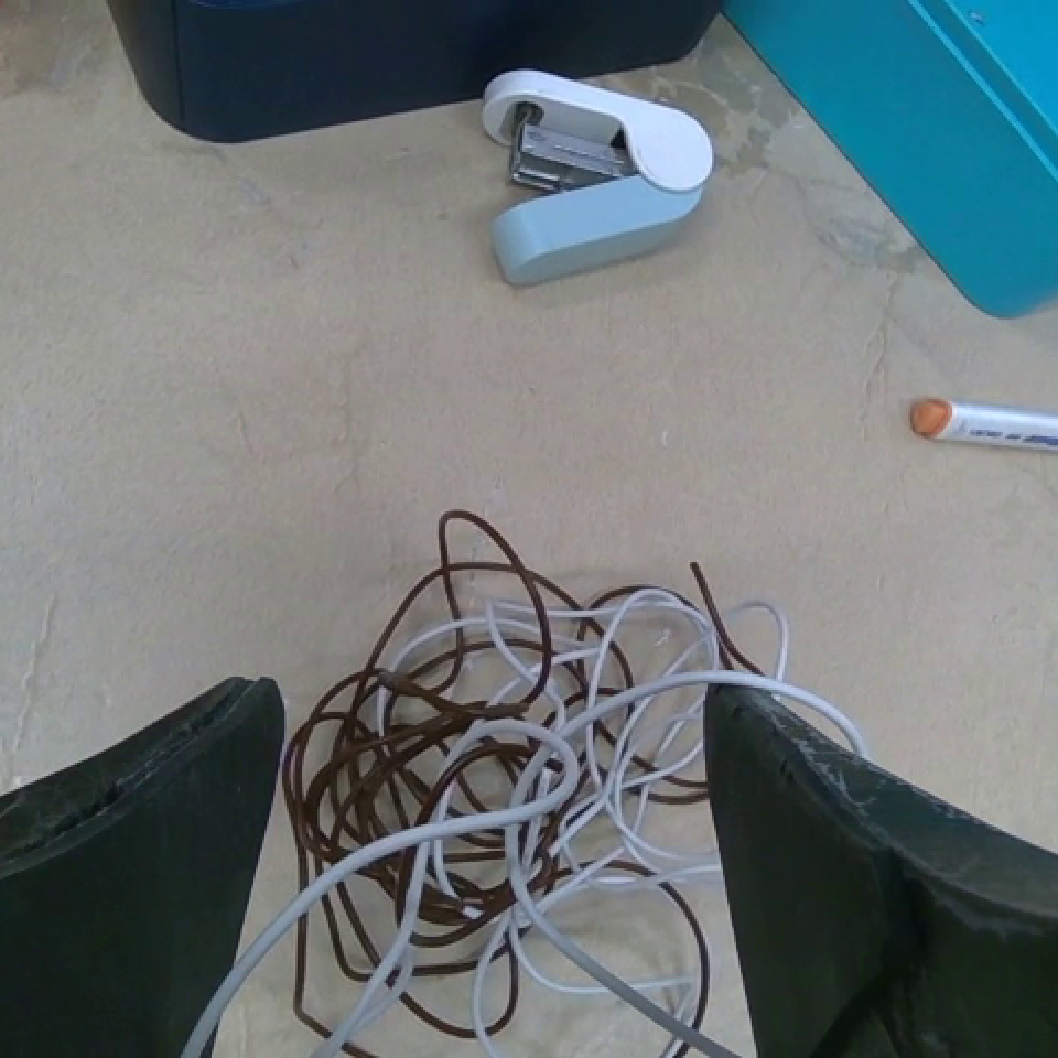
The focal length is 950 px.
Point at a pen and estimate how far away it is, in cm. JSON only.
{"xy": [948, 419], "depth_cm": 30.0}
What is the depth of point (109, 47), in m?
0.254
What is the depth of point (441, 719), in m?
0.239
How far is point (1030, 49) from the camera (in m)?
0.361
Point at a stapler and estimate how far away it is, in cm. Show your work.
Pixel: (611, 148)
Endpoints: (511, 179), (713, 160)
Apparent size = √((713 - 511)² + (179 - 160)²) = 203 px
Real size ≈ 5.8 cm
Depth = focal length · real size / apparent size = 950 · 5.8 / 203 = 27.1 cm
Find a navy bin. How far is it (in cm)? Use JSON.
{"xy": [254, 67], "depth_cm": 23.3}
